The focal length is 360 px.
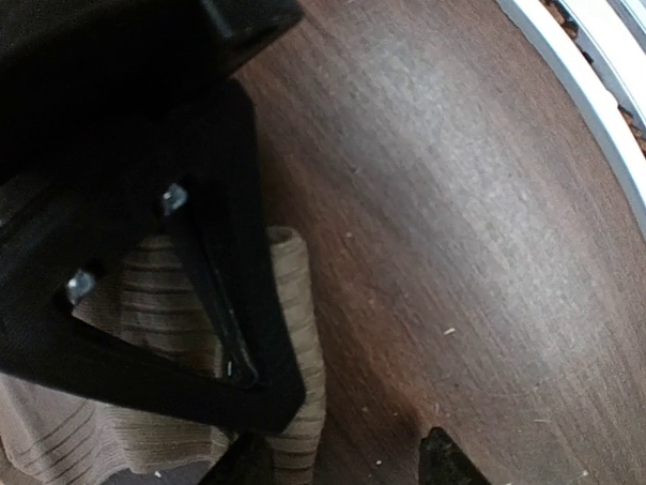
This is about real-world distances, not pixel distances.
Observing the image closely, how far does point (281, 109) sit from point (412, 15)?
52 mm

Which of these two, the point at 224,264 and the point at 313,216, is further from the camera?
the point at 313,216

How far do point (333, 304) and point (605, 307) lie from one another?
88mm

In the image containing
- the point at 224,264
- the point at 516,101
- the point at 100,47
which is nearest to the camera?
the point at 100,47

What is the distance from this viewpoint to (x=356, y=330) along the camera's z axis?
10.1 centimetres

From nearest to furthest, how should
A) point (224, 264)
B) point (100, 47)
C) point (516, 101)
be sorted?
point (100, 47) < point (224, 264) < point (516, 101)

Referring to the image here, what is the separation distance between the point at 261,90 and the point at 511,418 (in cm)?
13.0

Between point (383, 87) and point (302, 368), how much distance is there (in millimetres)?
83

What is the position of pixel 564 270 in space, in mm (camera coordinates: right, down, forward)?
(72, 8, 91)

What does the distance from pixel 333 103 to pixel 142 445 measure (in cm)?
12.0

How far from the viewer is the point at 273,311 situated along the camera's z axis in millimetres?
79

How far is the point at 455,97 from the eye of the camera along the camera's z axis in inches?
3.76

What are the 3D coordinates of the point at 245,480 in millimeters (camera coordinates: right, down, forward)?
(-19, 55, 70)

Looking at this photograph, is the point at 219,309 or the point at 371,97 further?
the point at 371,97

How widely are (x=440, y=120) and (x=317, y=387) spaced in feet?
0.272

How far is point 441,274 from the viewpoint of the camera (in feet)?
0.320

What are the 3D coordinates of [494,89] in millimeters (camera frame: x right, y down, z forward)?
(51, -47, 93)

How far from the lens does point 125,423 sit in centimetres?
9.1

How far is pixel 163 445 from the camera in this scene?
3.68 inches

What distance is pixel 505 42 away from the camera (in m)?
0.092

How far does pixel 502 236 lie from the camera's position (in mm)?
94

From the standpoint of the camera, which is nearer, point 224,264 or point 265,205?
point 224,264

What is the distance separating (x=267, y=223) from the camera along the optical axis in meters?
0.105
